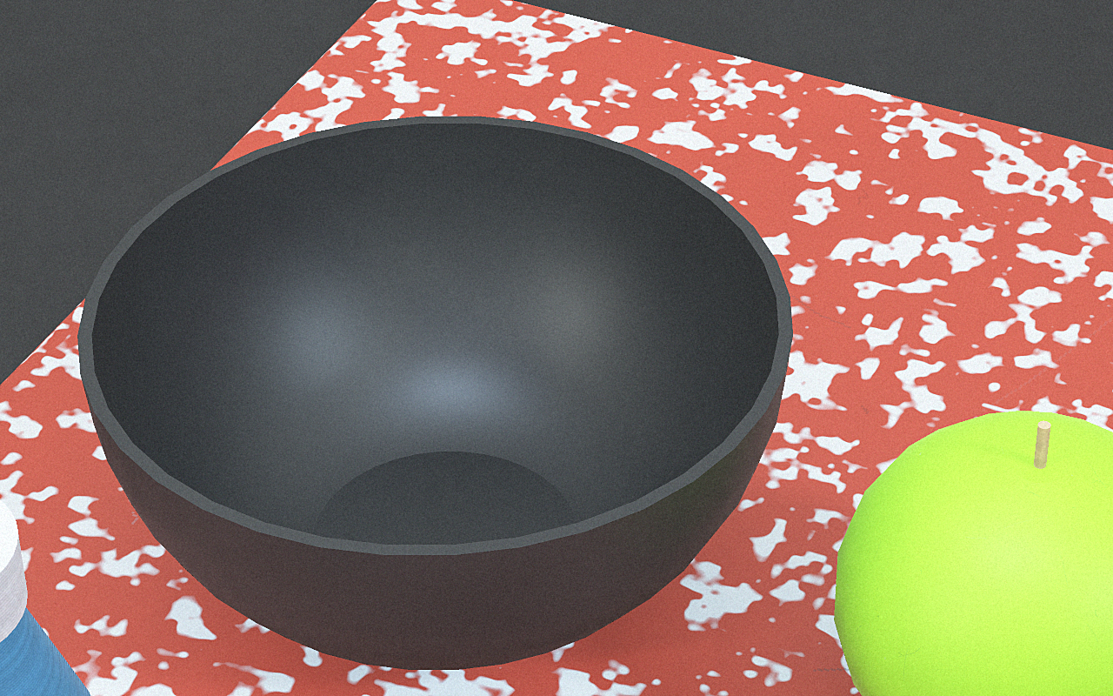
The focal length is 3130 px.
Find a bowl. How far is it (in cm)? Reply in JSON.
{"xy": [436, 383], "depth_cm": 73.4}
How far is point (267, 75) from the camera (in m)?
2.561
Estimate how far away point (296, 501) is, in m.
0.710
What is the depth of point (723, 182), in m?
0.816
